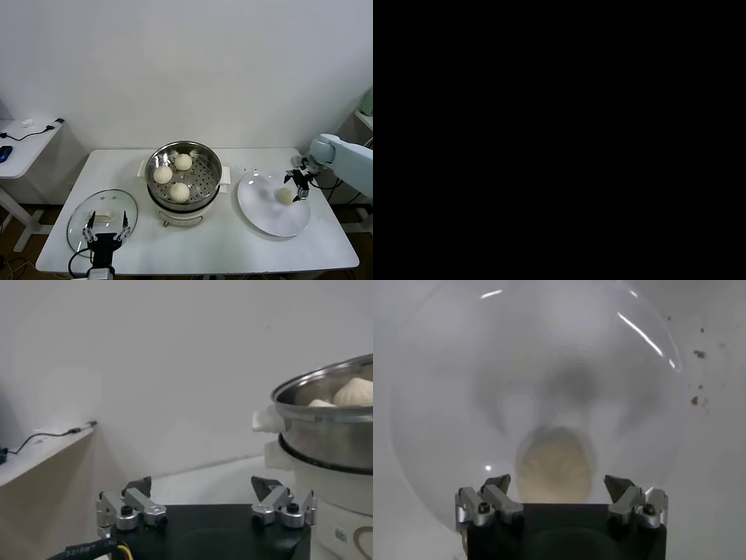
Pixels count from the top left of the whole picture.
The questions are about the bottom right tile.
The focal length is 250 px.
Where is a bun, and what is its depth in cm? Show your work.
Pixel: (553, 465)
Endpoints: (516, 464), (593, 464)
Size in pixels = 593 − 516 = 77 px
True size ≈ 8.8 cm
Distance from the camera = focal length × true size / size in pixels = 250 × 8.8 / 77 = 28.6 cm
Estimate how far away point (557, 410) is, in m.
0.281
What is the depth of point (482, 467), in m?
0.276
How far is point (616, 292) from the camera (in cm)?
28.0
